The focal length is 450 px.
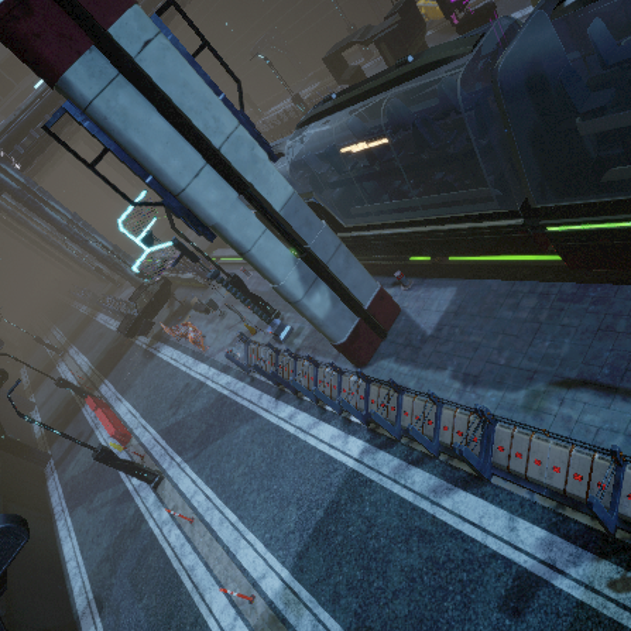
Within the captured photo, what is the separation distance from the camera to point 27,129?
3133 centimetres

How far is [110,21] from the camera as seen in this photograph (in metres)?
8.96

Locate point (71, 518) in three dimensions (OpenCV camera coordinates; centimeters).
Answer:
(-1045, 887, 1985)

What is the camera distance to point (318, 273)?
11.7m

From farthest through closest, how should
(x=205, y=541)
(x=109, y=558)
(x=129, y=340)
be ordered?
(x=129, y=340) > (x=109, y=558) > (x=205, y=541)

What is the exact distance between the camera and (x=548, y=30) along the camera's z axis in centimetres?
863

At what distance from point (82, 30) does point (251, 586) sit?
466 inches

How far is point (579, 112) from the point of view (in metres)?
7.60

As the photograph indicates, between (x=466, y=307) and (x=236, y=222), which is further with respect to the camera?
(x=466, y=307)

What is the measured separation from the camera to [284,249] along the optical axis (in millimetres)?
11235

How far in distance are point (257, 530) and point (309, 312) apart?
19.5ft

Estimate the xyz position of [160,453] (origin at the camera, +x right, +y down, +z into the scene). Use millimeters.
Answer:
(-6078, 5572, 18151)

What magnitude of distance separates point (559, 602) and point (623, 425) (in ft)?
10.4

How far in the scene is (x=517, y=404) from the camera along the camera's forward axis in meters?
8.92

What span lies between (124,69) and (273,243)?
13.7 feet

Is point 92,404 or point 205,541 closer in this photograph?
point 205,541

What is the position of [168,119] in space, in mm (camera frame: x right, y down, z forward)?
(-2804, -3772, 9645)

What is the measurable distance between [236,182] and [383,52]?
1588 cm

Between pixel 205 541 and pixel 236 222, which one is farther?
pixel 205 541

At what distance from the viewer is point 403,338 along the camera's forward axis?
41.8 feet

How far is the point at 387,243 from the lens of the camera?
45.6 feet

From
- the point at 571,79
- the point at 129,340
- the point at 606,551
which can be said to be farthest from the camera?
the point at 129,340

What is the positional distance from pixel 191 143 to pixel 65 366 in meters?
34.5
